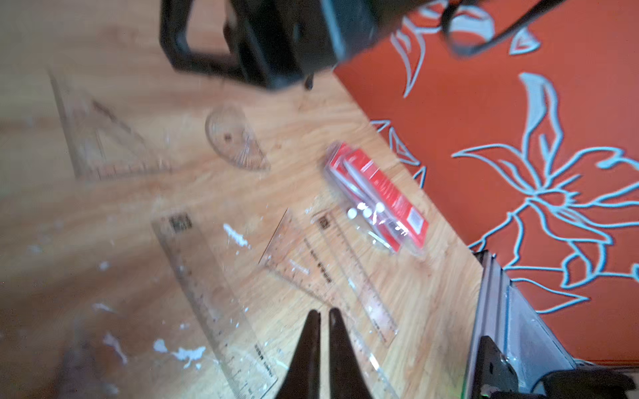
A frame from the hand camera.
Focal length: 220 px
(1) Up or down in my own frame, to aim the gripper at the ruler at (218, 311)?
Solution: down
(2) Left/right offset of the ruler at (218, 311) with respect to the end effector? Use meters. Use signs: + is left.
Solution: +0.084
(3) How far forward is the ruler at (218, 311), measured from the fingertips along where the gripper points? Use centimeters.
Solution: 5.8
